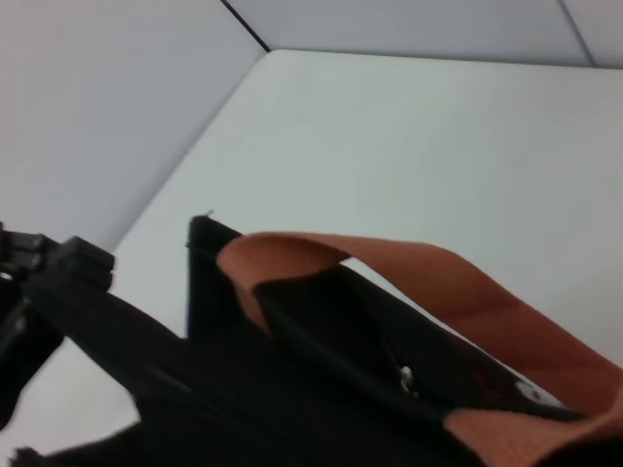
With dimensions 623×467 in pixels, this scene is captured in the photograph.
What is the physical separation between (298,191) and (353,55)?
164 mm

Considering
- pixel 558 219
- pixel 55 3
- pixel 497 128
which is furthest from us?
pixel 55 3

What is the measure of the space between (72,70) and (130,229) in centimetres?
17.2

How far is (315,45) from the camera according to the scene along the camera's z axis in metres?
0.763

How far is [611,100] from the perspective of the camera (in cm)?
49.9

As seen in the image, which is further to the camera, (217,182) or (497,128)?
(217,182)

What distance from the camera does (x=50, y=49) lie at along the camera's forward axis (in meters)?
0.704

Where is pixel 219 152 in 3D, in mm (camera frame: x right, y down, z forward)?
(-95, -84, 787)

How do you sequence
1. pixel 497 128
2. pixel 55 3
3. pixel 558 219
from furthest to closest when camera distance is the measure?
pixel 55 3 → pixel 497 128 → pixel 558 219

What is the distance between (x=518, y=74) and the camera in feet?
1.872

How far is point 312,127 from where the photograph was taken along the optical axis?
0.706 metres

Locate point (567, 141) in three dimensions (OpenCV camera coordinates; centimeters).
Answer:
(17.3, -6.2, 50.1)

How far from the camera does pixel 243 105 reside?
2.674 ft

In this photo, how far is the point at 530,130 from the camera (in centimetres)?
52.9

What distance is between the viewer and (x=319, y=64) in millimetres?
766

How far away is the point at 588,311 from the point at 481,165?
0.506ft

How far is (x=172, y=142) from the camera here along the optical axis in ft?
2.638

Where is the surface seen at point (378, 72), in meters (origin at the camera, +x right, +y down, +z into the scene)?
(0.061, -0.149, 0.691)

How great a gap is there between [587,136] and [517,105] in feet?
0.241

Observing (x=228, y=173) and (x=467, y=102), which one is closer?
(x=467, y=102)

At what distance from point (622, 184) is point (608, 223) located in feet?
0.094

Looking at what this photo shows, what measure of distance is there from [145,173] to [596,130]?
469 mm

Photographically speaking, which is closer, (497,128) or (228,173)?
(497,128)
